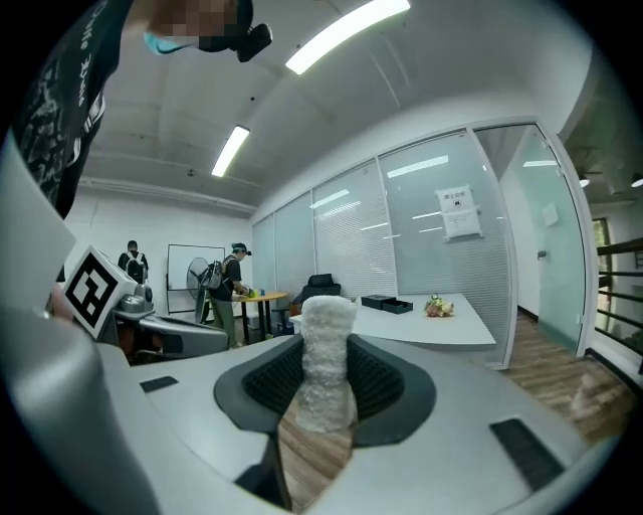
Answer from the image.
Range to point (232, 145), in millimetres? 1738 millimetres
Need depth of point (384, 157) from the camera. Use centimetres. 157.3 centimetres
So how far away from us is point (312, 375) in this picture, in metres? 0.090 metres
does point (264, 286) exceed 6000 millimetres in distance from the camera no
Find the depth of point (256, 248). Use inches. 144.8 inches
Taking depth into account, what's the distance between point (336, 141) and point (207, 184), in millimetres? 3311 millimetres
